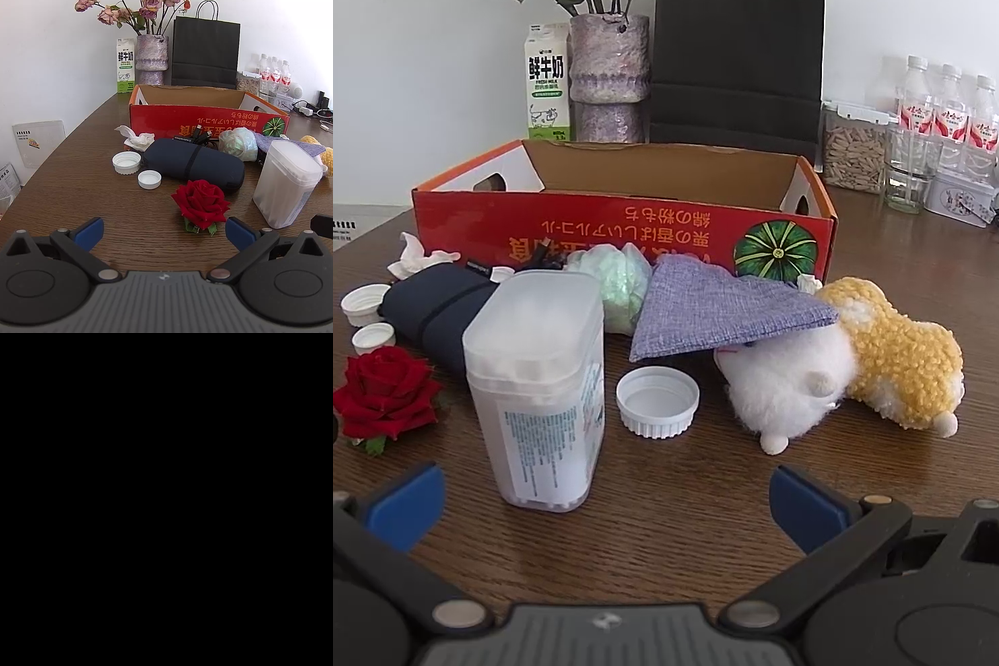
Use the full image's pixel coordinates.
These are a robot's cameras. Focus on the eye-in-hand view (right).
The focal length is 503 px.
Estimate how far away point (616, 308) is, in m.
0.292
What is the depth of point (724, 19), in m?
0.599
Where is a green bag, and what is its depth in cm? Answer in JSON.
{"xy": [619, 282], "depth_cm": 29.0}
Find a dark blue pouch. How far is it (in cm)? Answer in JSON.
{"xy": [436, 309], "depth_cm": 29.7}
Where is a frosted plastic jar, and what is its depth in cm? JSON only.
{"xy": [540, 388], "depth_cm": 16.8}
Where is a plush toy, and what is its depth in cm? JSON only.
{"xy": [842, 367], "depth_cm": 22.4}
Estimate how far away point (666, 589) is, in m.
0.176
